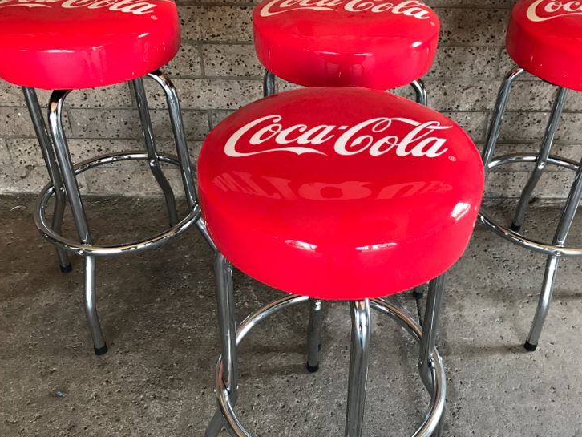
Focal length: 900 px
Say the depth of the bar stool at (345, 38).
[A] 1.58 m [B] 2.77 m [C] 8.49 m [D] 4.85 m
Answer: [A]
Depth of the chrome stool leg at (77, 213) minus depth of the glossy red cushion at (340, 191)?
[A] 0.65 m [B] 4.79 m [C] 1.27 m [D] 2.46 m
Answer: [A]
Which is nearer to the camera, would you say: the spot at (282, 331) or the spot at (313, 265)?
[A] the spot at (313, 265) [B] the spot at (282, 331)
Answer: [A]
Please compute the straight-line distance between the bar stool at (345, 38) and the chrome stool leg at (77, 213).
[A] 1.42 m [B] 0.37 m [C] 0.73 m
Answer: [C]
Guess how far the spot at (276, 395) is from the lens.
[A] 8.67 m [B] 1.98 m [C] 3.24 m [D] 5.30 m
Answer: [B]
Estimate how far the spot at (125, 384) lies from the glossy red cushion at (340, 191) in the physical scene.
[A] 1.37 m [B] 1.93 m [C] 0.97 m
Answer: [C]
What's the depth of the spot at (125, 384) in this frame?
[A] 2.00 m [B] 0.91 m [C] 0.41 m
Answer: [A]
